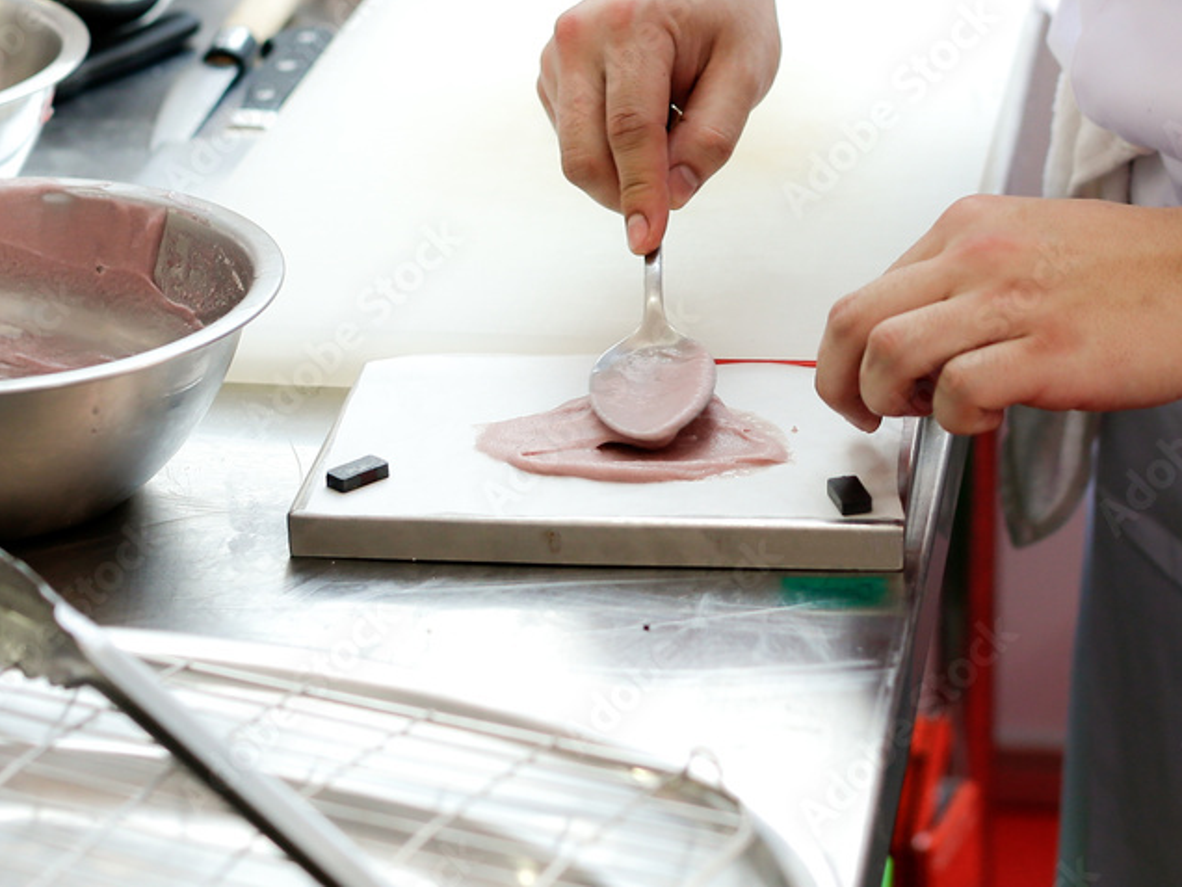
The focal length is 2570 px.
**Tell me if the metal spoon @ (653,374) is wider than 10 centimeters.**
No.

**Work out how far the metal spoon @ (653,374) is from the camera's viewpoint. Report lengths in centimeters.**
97.0 centimeters.

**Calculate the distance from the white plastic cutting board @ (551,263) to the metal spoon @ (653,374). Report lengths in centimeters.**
14.6 centimeters.

